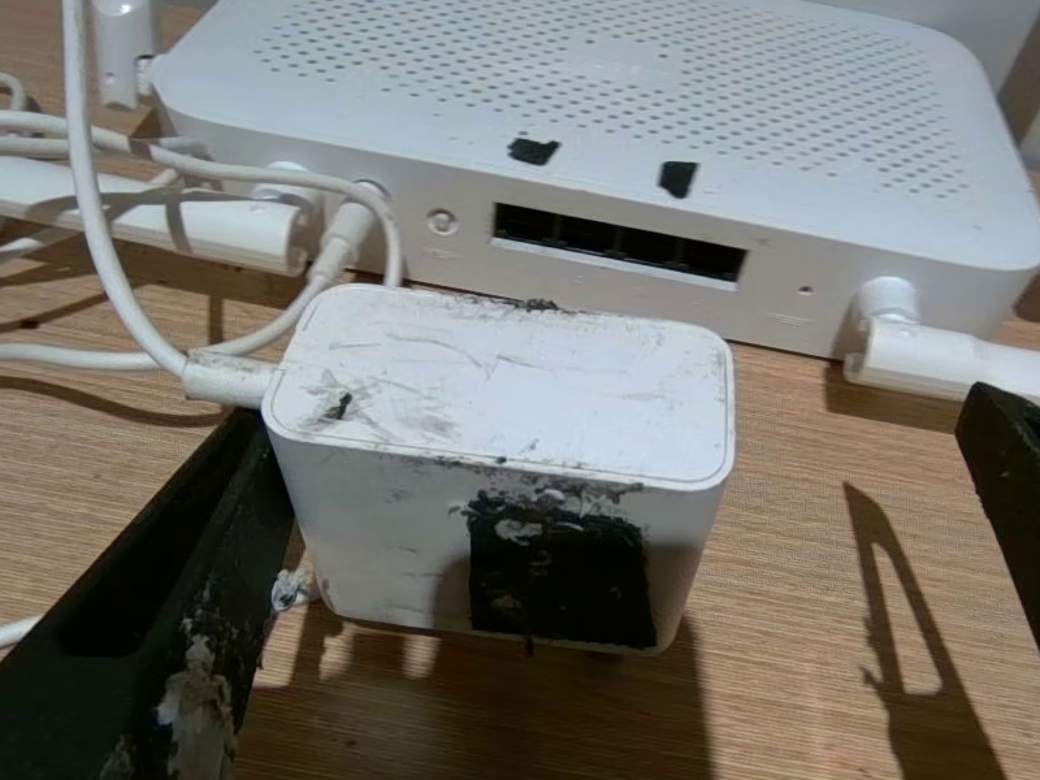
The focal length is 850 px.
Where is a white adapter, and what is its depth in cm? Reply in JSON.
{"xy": [501, 429], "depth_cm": 9.2}
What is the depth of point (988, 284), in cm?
17.6
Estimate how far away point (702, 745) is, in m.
0.14
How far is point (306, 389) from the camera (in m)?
0.09
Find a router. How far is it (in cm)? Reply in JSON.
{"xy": [663, 147], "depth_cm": 18.2}
